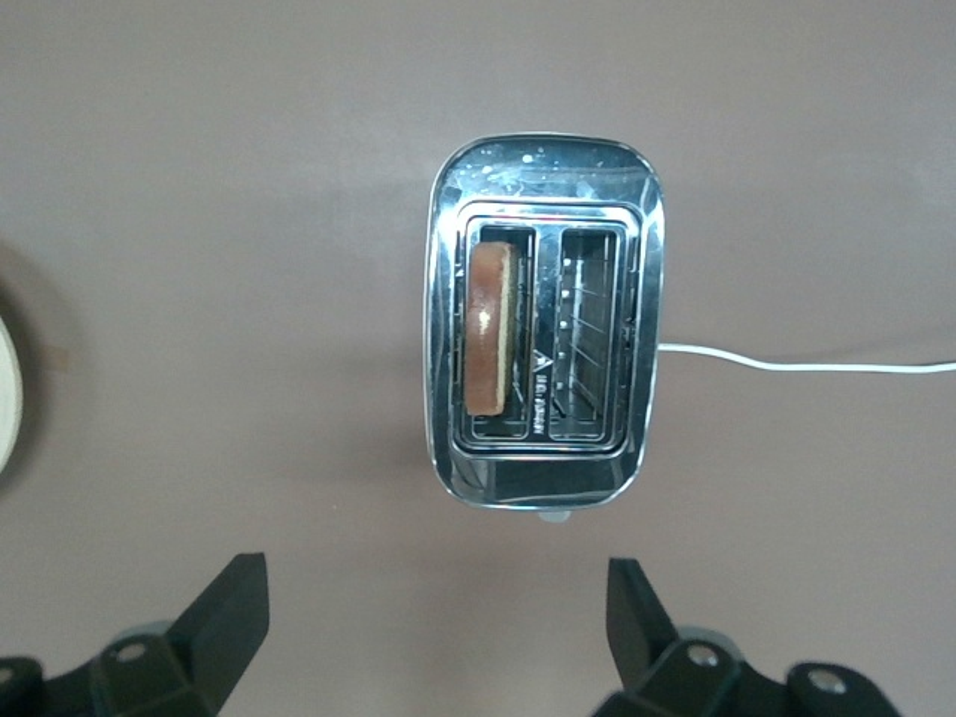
How wide is the toaster, so I know how far to open the claw?

15.3 centimetres

What's the camera depth reading for the toaster?

35.9 centimetres

real length of the toaster?

24.8 centimetres

